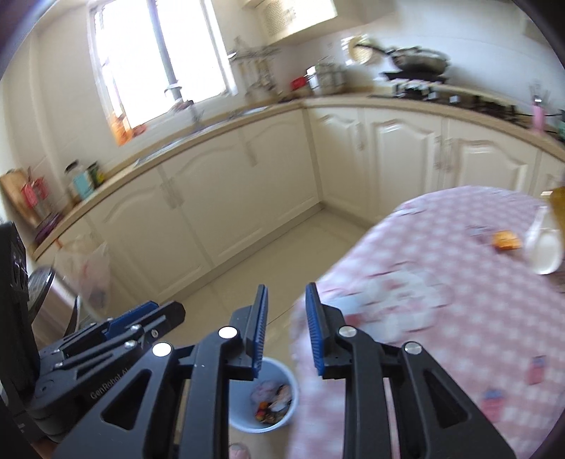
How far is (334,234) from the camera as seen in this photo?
4.301ft

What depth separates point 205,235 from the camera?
3.585 feet

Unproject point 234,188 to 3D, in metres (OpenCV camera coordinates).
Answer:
(-0.257, -0.246, 1.082)

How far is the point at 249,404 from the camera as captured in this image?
61.1 cm

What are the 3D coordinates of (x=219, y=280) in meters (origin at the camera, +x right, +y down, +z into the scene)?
(-0.383, 0.259, 1.230)

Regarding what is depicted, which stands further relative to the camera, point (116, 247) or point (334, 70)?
point (334, 70)

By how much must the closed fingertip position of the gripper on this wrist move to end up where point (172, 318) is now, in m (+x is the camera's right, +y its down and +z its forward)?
(-0.081, 0.022, 0.003)

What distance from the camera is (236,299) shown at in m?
1.10

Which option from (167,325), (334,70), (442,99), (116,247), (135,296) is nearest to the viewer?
(167,325)

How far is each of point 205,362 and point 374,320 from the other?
143mm

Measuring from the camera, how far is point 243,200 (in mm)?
1143

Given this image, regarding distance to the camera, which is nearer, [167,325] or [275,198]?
[167,325]

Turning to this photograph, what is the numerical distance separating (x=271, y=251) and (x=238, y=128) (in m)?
0.74

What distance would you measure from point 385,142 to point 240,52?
50.93 inches

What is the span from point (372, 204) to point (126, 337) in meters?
1.21

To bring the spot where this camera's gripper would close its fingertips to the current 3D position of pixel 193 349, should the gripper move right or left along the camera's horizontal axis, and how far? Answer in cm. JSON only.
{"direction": "left", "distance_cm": 3.7}

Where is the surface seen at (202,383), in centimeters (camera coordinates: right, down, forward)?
(-2.4, 4.4, 5.1)

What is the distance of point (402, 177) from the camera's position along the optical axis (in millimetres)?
865

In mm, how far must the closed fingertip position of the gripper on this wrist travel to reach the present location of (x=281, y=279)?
1029

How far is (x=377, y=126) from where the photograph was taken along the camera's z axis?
81.8 cm

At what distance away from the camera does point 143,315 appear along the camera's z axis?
14.0cm

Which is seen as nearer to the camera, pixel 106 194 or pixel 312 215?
pixel 106 194

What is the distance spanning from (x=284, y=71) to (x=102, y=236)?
5.744ft

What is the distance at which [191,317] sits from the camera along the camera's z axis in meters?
1.05

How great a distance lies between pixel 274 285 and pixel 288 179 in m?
0.61

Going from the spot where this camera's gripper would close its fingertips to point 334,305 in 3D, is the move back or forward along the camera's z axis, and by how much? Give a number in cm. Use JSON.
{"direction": "forward", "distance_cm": 5.1}

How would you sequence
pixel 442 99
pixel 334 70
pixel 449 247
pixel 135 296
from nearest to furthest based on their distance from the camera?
pixel 449 247, pixel 442 99, pixel 135 296, pixel 334 70
